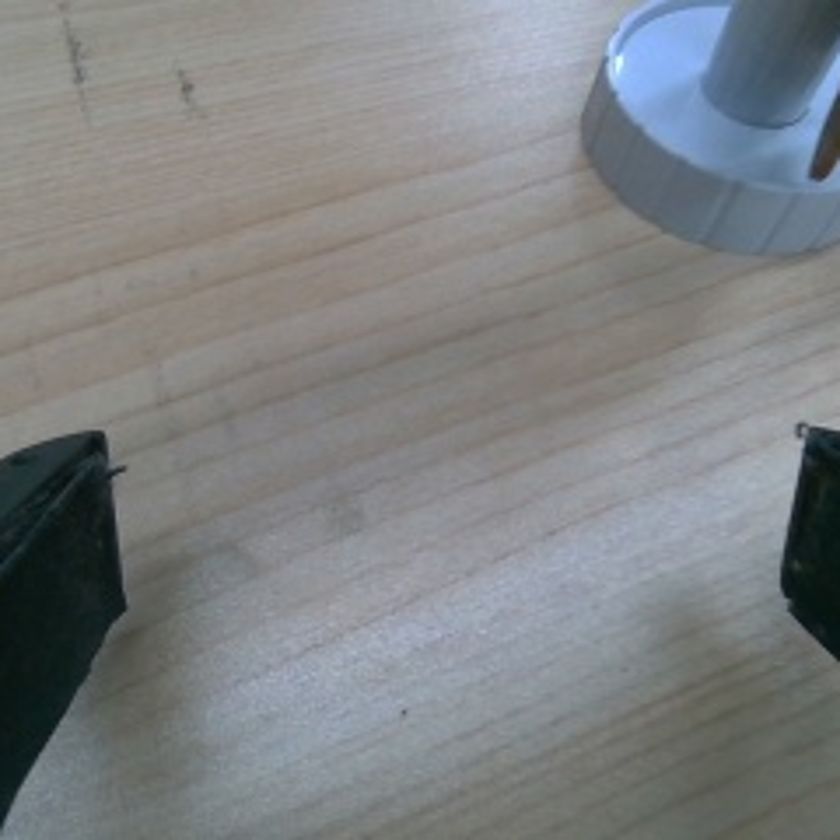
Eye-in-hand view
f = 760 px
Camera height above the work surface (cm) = 10.7
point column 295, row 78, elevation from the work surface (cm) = 0.0
